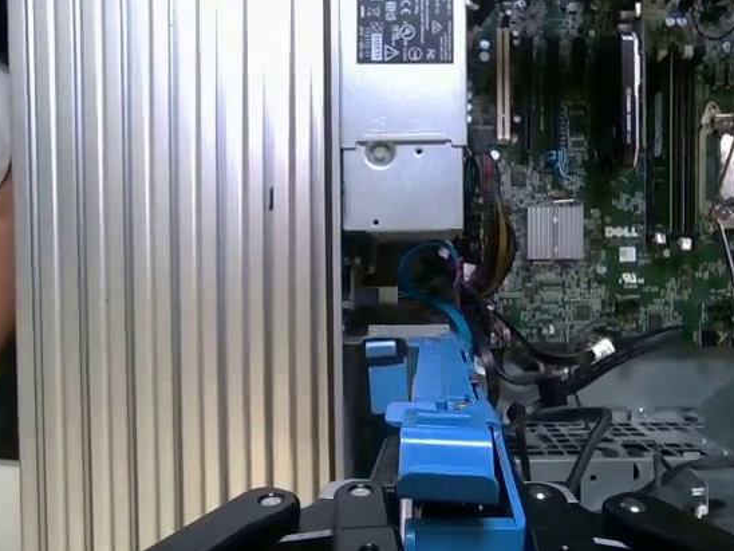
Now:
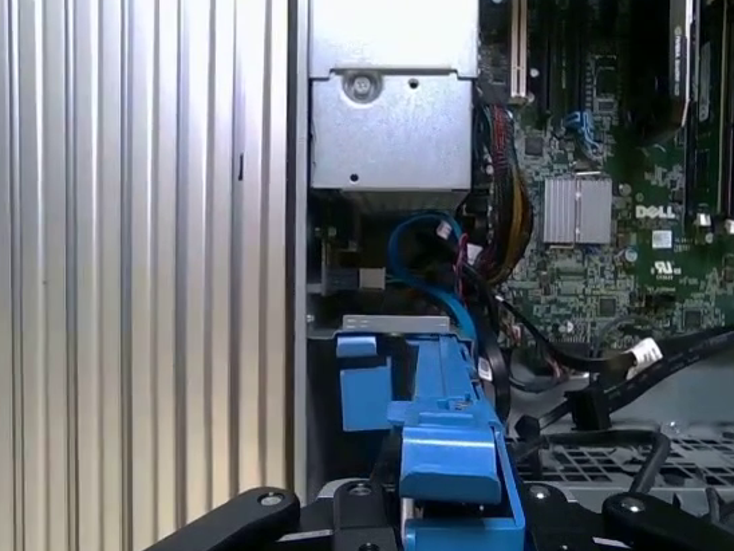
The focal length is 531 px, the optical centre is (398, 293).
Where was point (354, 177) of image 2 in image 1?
[375, 222]
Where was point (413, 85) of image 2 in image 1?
[418, 151]
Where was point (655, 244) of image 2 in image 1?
[622, 259]
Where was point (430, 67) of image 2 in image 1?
[431, 138]
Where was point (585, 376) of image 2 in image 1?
[566, 370]
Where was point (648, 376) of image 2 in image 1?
[599, 367]
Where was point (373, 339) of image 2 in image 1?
[393, 343]
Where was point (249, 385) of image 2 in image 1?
[282, 384]
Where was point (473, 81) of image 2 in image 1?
[463, 147]
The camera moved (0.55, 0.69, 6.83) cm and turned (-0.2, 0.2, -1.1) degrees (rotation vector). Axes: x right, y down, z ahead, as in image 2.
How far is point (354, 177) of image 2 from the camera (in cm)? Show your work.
In image 1: (375, 222)
Lens distortion: small
With the camera's turn undone = (375, 222) rotated by (0.2, -0.2, 1.1) degrees = (375, 220)
Disparity in y = 220 − 177 = 43 px
Pixels from centre = 220 − 293 = -73 px
Depth = (focal length × move down − pixels from centre × move ahead) / disparity = (531 × 0.69 − (-73) × 6.83) / 43 = (366.39 − (-498.59)) / 43 = 864.98 / 43 = 20.1 cm
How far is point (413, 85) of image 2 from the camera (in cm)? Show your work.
In image 1: (418, 151)
Lens distortion: small
With the camera's turn undone = (418, 151) rotated by (0.2, -0.2, 1.1) degrees = (419, 149)
Disparity in y = 149 − 85 = 64 px
Pixels from centre = 149 − 293 = -144 px
Depth = (focal length × move down − pixels from centre × move ahead) / disparity = (531 × 0.69 − (-144) × 6.83) / 64 = (366.39 − (-983.52)) / 64 = 1349.91 / 64 = 21.1 cm
